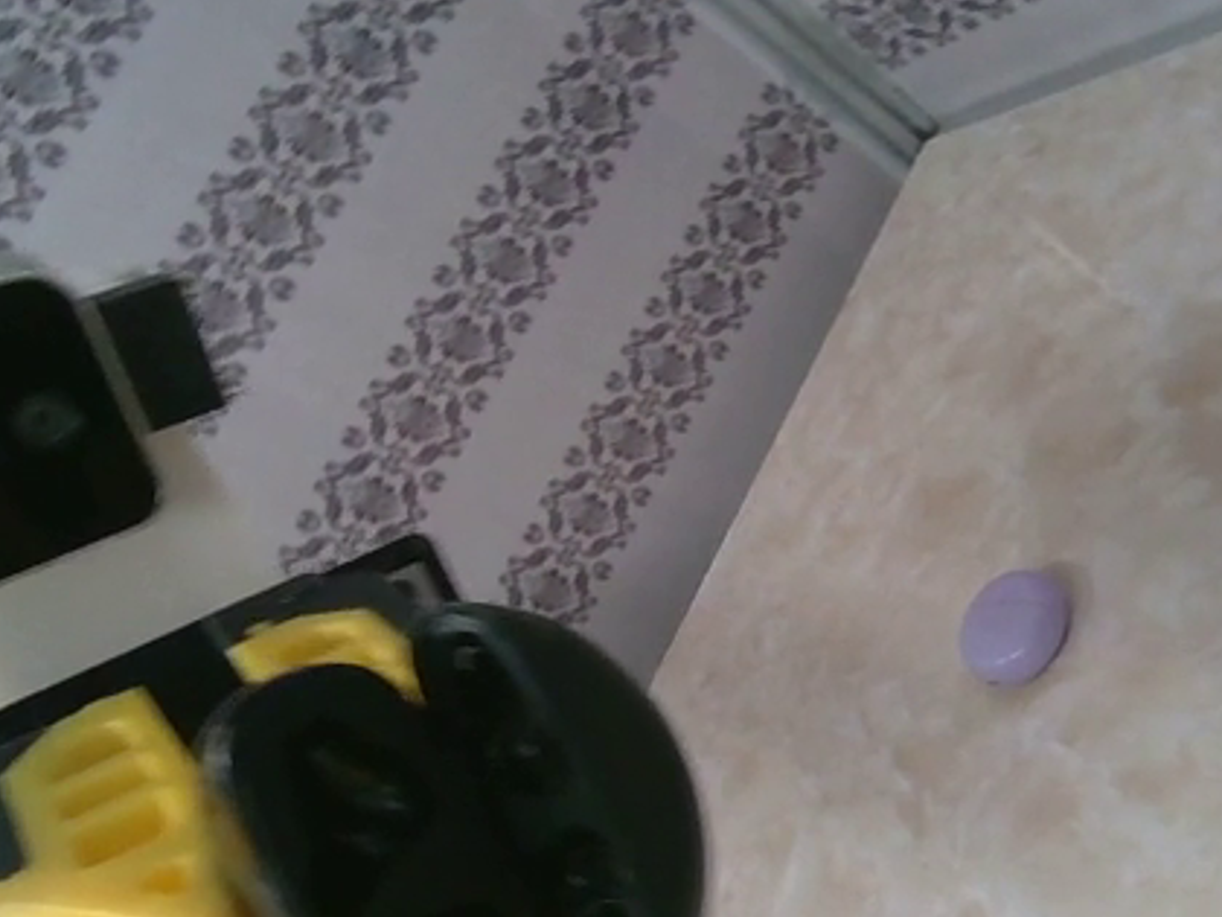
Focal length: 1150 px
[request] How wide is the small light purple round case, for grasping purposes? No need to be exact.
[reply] 5 cm.
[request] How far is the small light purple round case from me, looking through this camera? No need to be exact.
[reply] 46 cm.
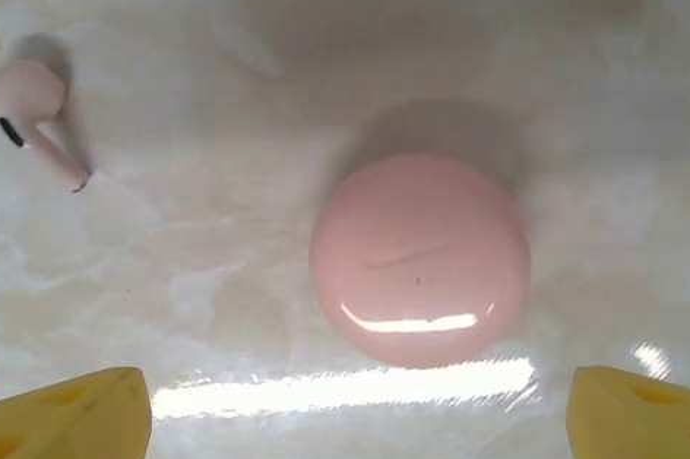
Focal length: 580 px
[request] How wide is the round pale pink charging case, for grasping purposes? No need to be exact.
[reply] 5 cm.
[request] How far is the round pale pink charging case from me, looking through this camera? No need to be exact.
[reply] 12 cm.
